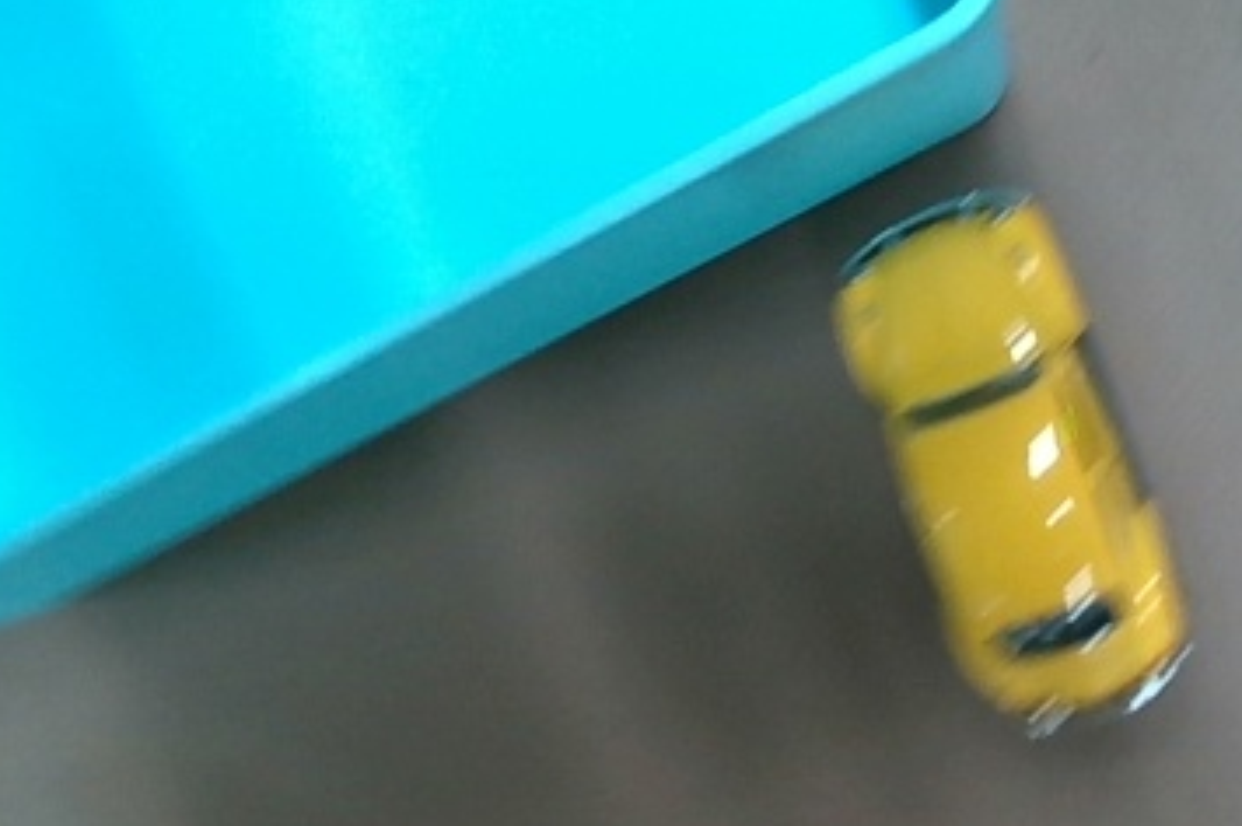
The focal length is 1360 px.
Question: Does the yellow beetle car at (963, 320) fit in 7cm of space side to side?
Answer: Yes

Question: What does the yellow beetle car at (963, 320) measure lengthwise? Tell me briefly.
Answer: 10.3cm end to end.

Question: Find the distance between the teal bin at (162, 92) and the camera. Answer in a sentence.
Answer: The camera is 32.4cm from the teal bin at (162, 92).

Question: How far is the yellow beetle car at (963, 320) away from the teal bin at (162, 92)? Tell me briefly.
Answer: Around 20.8cm, point to point.

